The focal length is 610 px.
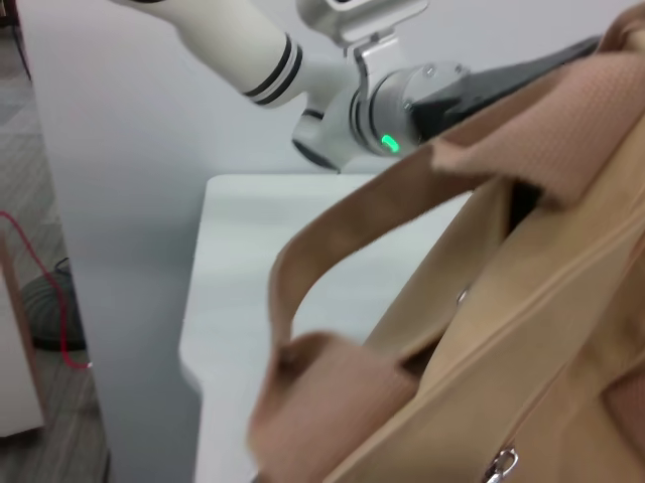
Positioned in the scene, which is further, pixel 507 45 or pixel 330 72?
pixel 507 45

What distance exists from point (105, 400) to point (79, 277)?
26.4cm

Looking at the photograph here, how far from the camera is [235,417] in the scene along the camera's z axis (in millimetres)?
497

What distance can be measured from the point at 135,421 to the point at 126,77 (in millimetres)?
621

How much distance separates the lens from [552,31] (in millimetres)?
839

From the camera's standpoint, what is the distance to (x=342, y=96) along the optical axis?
1.327ft

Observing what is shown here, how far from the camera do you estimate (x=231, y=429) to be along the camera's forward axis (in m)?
0.49

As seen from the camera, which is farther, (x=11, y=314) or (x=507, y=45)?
(x=11, y=314)

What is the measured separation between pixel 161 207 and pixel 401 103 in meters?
0.61

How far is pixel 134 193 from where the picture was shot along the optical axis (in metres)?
0.85

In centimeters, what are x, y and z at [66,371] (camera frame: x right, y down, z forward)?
(-73.6, 36.0, 172.4)

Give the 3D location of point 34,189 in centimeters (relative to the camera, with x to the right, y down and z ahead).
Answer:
(-114.7, -21.0, 240.3)

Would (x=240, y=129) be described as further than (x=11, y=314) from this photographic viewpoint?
No

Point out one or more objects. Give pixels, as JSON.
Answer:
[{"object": "bag", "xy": [544, 303]}]

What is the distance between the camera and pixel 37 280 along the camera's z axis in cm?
196.3

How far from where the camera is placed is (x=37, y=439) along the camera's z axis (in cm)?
153.8

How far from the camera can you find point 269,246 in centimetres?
70.2
